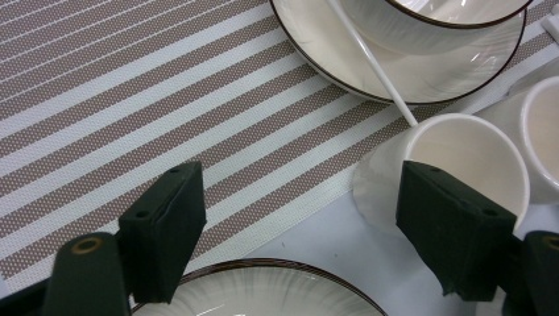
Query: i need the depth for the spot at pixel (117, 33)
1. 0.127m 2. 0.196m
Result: 2. 0.196m
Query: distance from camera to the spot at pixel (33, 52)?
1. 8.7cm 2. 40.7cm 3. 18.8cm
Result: 3. 18.8cm
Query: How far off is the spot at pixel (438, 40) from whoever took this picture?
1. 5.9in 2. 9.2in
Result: 1. 5.9in
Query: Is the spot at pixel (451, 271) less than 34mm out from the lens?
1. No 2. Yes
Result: 1. No
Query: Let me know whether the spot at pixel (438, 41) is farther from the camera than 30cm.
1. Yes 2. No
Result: 2. No
